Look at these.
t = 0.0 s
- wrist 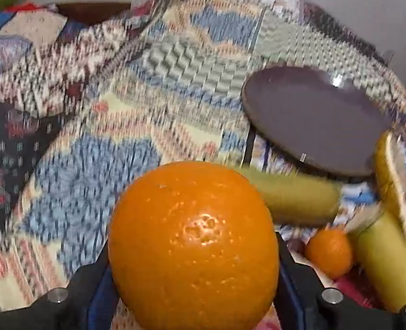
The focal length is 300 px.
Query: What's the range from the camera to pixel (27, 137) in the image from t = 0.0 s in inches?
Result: 10.3 inches
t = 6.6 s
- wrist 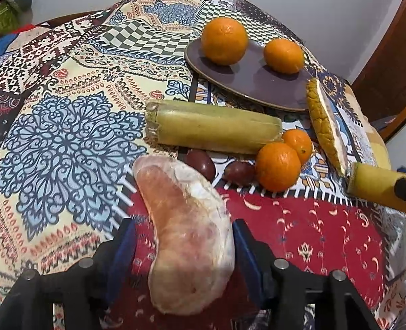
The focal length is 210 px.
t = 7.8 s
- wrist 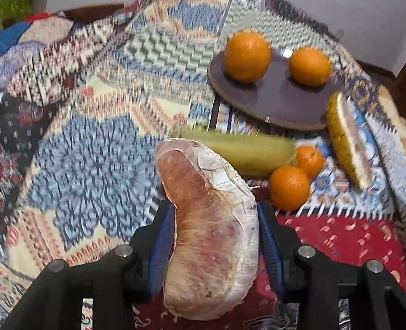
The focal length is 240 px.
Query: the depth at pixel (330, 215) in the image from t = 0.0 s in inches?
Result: 8.3 inches
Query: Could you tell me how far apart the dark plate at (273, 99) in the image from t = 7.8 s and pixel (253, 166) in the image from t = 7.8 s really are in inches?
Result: 4.9 inches
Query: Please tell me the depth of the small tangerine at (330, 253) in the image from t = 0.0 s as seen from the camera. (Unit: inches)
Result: 6.9 inches
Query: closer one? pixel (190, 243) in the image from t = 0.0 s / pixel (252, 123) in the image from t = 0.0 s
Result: pixel (190, 243) in the image from t = 0.0 s
